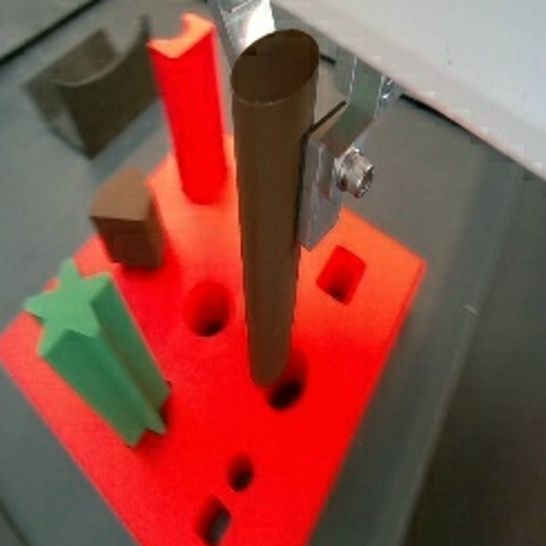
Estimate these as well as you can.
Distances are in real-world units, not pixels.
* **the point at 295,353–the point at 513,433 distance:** 0.131 m
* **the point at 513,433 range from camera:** 0.196 m
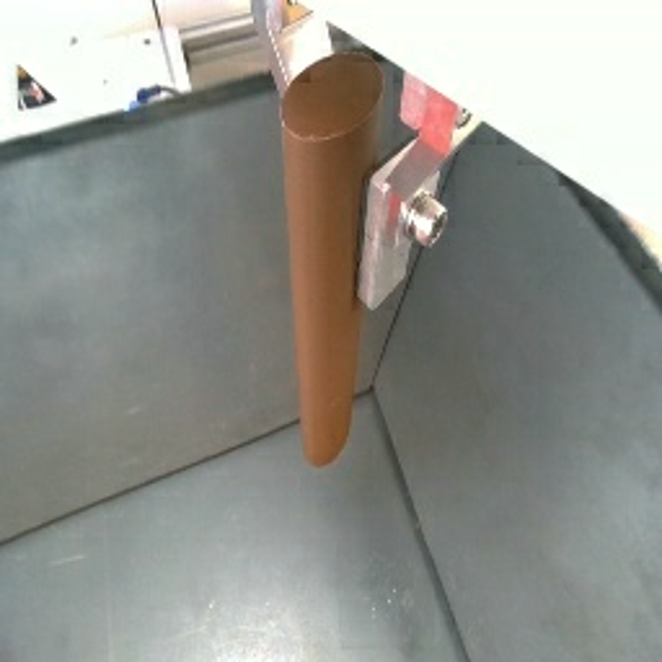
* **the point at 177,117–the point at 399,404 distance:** 0.250 m
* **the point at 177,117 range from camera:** 0.301 m
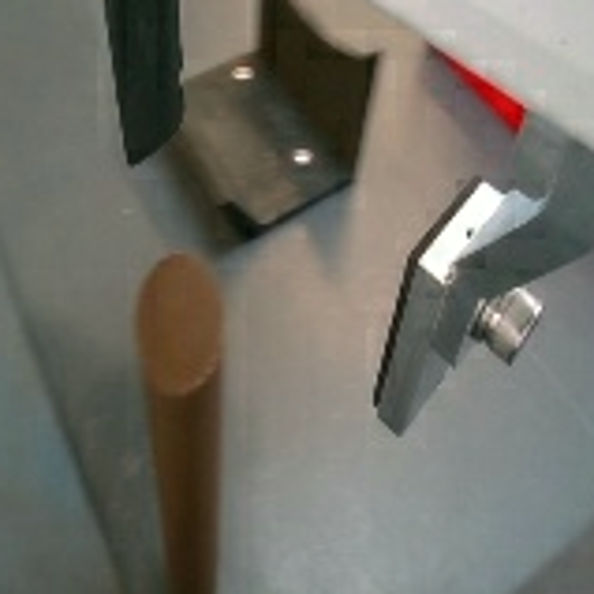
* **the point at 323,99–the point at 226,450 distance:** 0.191 m
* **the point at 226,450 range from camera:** 0.296 m
